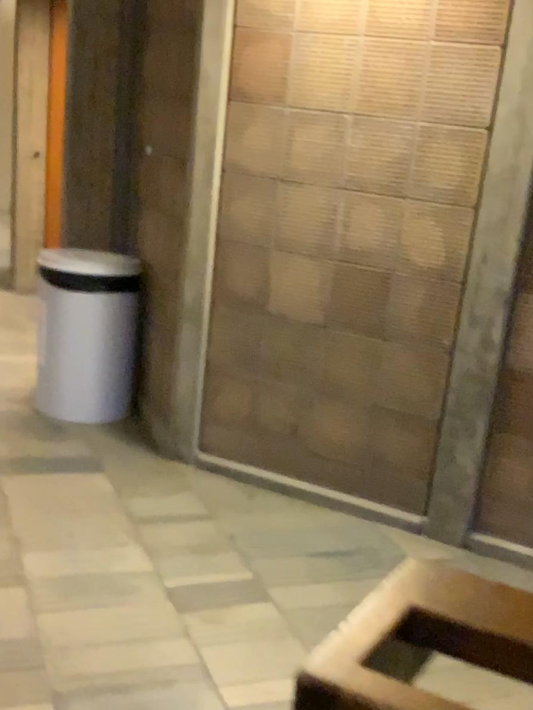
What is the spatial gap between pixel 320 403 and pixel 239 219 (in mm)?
766

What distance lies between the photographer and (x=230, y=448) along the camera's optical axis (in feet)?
12.9

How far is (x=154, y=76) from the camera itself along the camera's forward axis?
456cm

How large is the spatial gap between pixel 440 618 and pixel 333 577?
2182mm

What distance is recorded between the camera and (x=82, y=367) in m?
4.35

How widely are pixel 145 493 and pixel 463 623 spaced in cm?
277

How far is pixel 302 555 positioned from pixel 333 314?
911 millimetres

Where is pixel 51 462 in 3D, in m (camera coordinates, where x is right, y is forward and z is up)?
(-0.87, 3.92, -0.43)

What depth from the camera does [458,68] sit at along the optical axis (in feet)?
10.6

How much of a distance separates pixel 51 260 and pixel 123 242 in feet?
1.84

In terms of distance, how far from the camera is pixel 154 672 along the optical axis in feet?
8.17

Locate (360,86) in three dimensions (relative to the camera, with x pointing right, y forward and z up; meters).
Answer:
(0.33, 3.40, 0.93)

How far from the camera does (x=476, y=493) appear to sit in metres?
3.39

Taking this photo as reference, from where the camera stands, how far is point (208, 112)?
369 centimetres

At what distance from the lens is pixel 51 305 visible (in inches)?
171

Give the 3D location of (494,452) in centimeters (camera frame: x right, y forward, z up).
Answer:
(81, 334, -34)

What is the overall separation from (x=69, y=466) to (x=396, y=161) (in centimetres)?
175

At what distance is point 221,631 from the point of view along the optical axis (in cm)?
273
